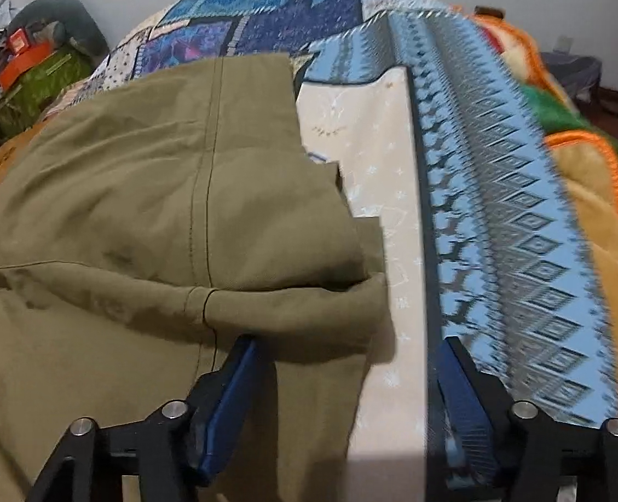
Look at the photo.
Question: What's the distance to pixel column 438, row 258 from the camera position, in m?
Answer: 0.151

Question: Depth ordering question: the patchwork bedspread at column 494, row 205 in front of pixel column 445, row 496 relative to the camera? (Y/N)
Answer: N.

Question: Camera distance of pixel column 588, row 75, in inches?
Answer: 33.6

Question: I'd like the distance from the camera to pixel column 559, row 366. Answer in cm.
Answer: 10.4

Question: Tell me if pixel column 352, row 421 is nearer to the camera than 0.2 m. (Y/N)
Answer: Y.

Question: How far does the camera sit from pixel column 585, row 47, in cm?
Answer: 95.2

